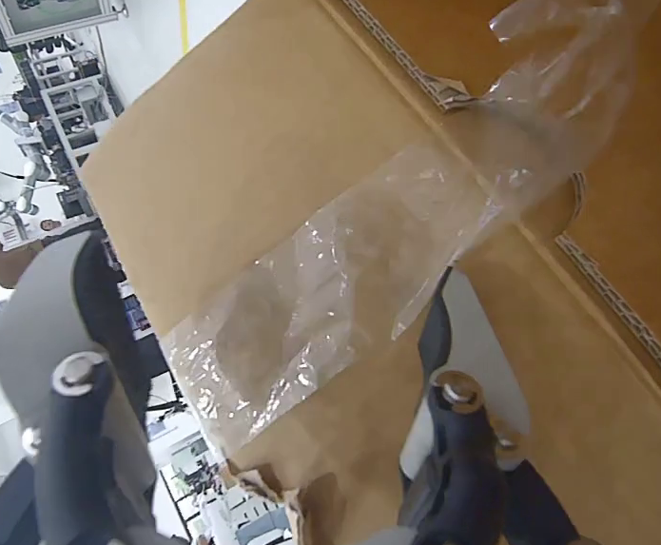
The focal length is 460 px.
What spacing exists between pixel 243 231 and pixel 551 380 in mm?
109

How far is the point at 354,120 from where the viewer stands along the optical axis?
0.161m

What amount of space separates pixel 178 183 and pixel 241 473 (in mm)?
112

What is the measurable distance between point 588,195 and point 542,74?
4.6 cm

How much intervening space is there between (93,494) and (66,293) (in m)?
0.043

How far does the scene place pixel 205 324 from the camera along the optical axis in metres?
0.161

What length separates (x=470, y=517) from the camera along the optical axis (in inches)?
2.80

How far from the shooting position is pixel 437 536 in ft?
0.221

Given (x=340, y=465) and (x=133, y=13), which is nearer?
(x=340, y=465)

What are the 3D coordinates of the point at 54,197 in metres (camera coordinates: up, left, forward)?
(0.897, 3.266, 5.032)

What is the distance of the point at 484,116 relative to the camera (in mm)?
154

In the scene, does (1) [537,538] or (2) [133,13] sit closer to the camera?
(1) [537,538]

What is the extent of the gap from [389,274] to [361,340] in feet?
0.075

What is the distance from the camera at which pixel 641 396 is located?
0.132 meters

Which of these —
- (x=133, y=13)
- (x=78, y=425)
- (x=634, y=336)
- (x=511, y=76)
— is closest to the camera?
(x=78, y=425)

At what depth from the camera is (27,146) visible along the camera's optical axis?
14.458 ft

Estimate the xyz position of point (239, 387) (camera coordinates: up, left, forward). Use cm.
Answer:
(-3.9, 3.1, 15.4)

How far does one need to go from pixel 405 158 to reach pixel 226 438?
112mm

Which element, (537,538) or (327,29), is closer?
(537,538)

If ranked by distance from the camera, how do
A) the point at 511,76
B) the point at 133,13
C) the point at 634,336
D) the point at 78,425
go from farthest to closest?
the point at 133,13, the point at 511,76, the point at 634,336, the point at 78,425

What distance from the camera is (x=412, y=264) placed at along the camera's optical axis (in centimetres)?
15.1

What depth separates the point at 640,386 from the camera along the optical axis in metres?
0.132

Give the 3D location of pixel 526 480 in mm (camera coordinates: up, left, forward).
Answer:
(-38, -36, 87)
